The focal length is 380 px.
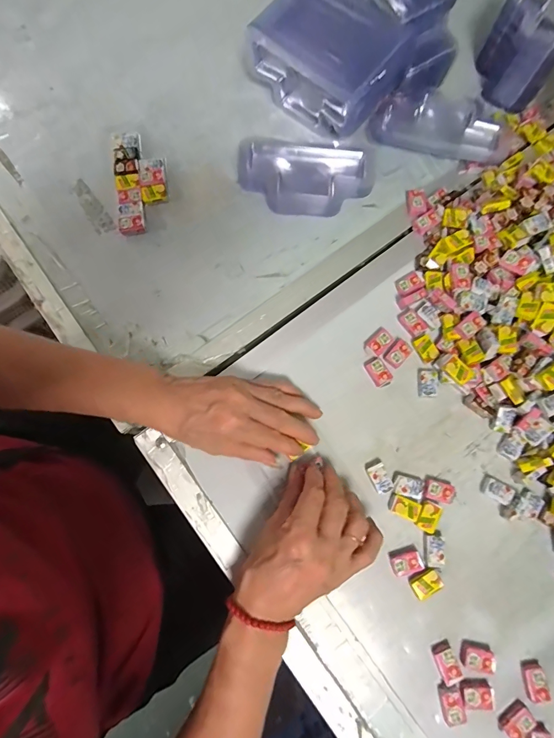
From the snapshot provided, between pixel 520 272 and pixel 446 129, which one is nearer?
pixel 520 272

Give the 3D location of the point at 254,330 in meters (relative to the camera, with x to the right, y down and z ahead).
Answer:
(-0.022, -0.038, 0.384)

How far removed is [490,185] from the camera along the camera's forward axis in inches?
16.13

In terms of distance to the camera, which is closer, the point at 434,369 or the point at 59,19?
the point at 434,369

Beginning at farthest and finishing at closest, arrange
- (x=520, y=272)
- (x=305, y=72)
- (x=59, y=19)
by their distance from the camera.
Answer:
(x=59, y=19)
(x=305, y=72)
(x=520, y=272)

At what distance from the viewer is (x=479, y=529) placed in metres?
0.355

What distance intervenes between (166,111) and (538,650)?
2.124 ft

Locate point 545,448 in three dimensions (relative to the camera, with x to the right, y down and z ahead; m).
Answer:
(0.246, 0.073, 0.352)

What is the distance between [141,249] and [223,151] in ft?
0.480

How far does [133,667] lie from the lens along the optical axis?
1.126 feet

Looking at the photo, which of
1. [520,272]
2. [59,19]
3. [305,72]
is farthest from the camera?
[59,19]

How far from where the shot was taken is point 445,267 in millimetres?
385

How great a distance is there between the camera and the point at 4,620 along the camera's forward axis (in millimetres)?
204

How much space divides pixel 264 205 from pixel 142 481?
15.11 inches

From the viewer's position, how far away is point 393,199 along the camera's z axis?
420 millimetres

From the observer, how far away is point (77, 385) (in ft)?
0.988

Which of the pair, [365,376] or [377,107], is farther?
[377,107]

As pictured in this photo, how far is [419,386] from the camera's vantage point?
37.2cm

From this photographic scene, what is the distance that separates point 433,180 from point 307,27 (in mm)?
200

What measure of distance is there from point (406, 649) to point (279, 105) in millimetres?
558

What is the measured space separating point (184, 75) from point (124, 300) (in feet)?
0.878

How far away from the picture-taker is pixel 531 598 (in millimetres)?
347

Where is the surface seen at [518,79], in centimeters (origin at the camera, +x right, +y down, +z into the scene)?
(26.2, -31.4, 41.6)
